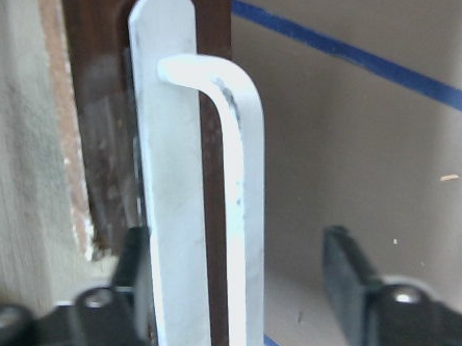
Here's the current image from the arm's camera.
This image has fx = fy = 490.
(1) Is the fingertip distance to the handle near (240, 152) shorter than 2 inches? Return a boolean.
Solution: true
